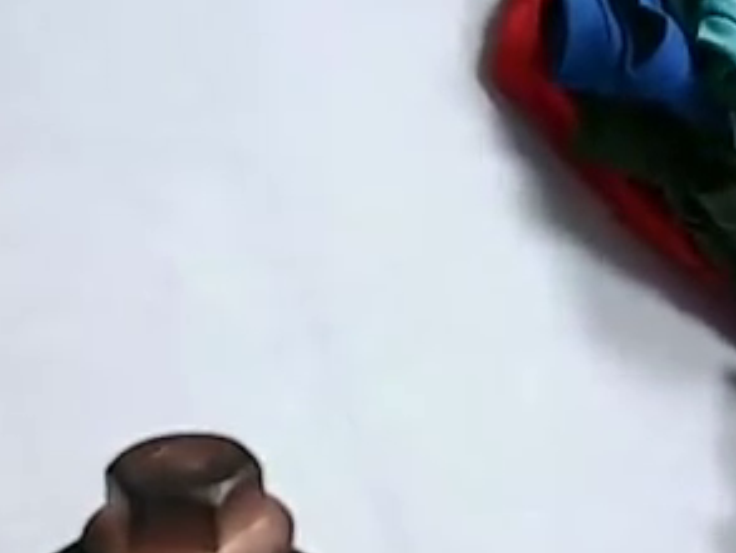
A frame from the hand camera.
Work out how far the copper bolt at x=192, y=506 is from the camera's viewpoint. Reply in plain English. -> Around 11.4 centimetres.
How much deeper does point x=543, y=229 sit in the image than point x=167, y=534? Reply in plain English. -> Around 32.9 centimetres, I think.
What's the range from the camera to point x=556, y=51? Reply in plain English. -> Its depth is about 45.2 centimetres.
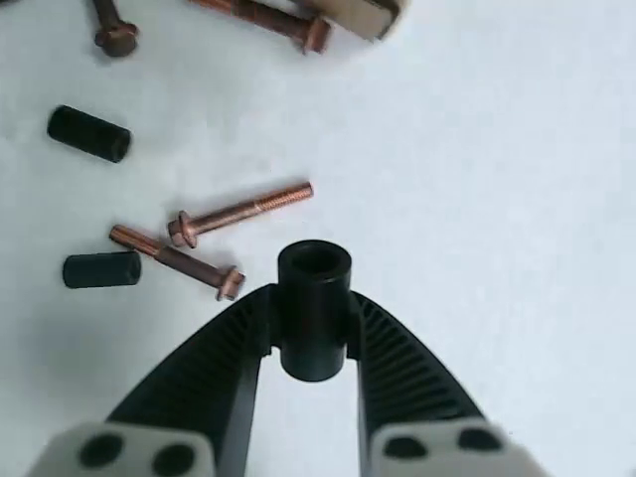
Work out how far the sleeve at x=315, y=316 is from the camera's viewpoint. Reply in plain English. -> Around 12.2 centimetres.
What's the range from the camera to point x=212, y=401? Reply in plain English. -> Its depth is about 8.7 centimetres.
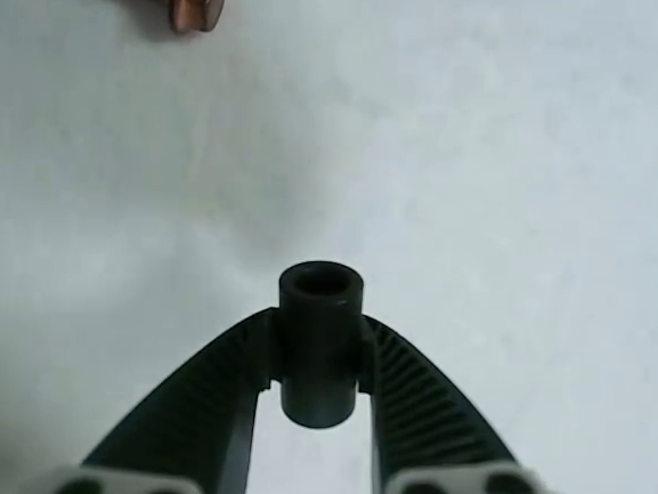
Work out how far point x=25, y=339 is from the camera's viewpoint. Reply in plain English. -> Around 15.1 centimetres.
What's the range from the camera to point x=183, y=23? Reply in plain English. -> Its depth is about 13.1 centimetres.
